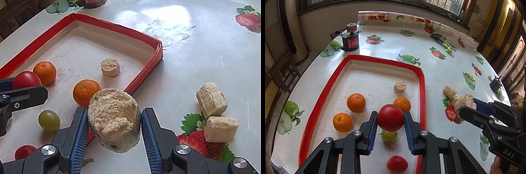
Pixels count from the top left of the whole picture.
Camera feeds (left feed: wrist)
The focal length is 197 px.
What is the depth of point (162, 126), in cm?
20.4
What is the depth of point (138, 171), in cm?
17.4
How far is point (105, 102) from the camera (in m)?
0.116
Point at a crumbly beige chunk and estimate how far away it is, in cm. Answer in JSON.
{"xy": [113, 119], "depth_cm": 10.9}
